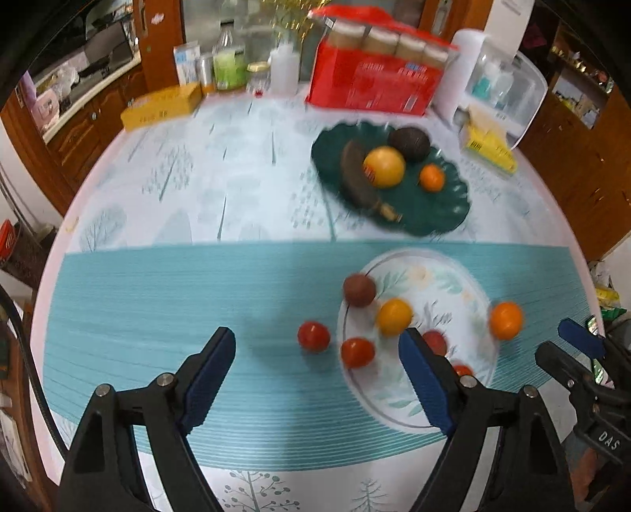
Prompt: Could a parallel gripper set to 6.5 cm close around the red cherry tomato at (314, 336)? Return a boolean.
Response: True

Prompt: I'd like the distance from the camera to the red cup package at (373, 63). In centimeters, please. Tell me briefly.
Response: Somewhere near 31.1 cm.

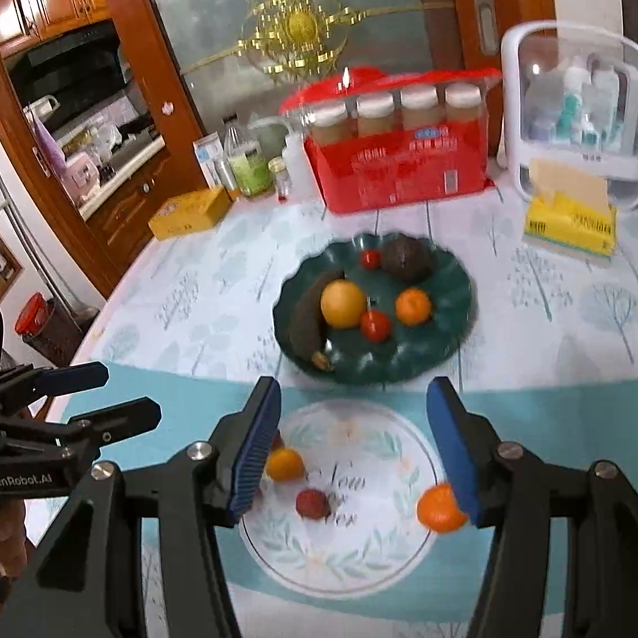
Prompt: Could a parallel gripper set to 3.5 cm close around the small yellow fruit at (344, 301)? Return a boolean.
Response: False

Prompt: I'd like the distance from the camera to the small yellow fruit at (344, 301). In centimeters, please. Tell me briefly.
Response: Somewhere near 38.0 cm.

